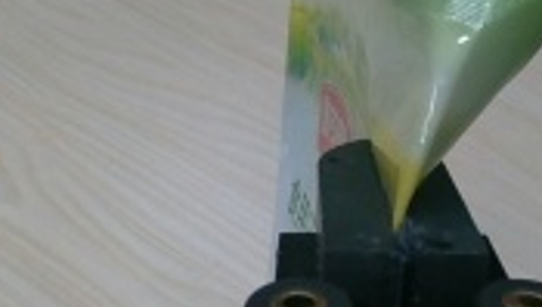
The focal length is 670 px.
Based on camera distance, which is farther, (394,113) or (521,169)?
(521,169)

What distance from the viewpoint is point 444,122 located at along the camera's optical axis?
87 millimetres

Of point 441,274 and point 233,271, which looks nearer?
point 441,274

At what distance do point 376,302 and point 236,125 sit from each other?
1.188ft

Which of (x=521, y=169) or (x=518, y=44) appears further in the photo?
(x=521, y=169)

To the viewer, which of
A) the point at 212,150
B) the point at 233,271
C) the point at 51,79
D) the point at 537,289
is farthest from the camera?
the point at 51,79

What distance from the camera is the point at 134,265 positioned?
385 millimetres

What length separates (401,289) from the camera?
0.081 metres

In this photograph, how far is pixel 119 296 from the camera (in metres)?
0.374

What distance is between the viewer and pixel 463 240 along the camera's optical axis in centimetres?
8.0

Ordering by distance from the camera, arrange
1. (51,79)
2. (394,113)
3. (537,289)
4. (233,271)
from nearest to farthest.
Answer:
(537,289) < (394,113) < (233,271) < (51,79)

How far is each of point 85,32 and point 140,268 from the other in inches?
8.18

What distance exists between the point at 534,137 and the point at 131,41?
0.944 ft

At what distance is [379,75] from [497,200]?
0.311 m

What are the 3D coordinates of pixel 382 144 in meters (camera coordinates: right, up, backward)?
(0.017, 0.001, -0.099)

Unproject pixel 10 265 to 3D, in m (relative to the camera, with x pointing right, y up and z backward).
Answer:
(-0.148, -0.064, -0.393)

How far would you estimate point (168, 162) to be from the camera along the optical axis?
0.426m

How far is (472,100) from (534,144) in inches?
13.84

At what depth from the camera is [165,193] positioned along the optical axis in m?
0.412

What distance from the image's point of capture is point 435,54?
86 millimetres

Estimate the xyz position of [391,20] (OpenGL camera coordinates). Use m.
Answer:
(0.017, 0.019, -0.095)

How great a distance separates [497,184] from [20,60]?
34.1cm

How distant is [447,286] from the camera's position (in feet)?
0.256
